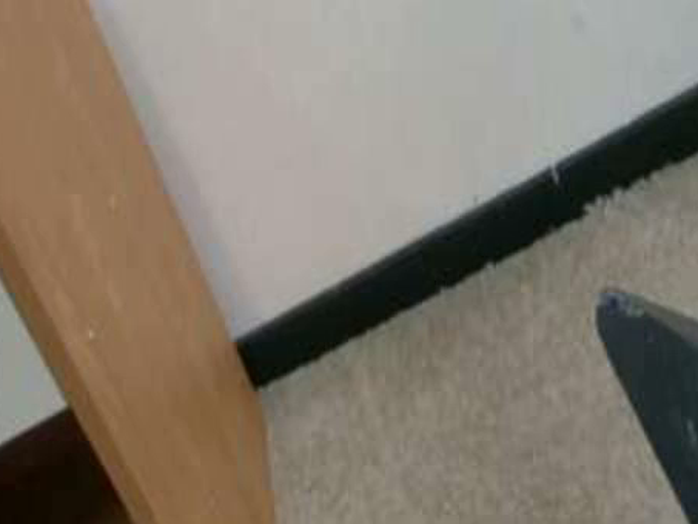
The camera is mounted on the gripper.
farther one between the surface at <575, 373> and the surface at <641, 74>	the surface at <641, 74>
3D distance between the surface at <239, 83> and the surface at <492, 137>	265 mm
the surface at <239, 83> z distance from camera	717 mm
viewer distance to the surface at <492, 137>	801 mm
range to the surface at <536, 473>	647 mm
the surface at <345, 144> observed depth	765 mm
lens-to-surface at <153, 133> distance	711 mm
